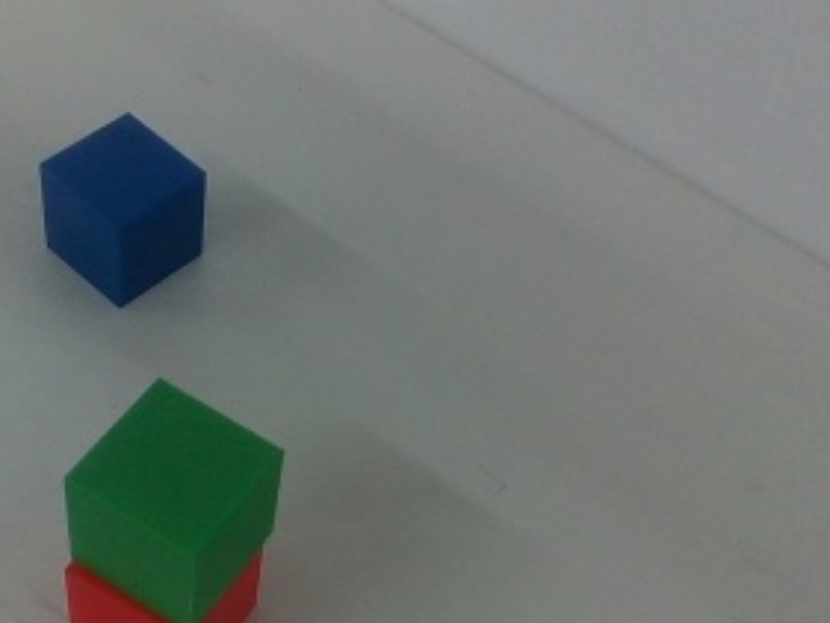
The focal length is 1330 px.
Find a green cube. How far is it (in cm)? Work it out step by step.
Location: (172, 488)
Endpoints: (114, 586), (227, 416)
Size in the image = √((227 - 114)² + (586 - 416)²) = 204 px
Actual size ≈ 6.7 cm
Depth = focal length × actual size / size in the image = 1330 × 6.7 / 204 = 43.7 cm
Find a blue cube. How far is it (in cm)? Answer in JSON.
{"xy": [119, 184], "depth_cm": 54.9}
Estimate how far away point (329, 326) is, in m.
0.588
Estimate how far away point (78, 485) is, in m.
0.409
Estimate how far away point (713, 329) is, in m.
0.603
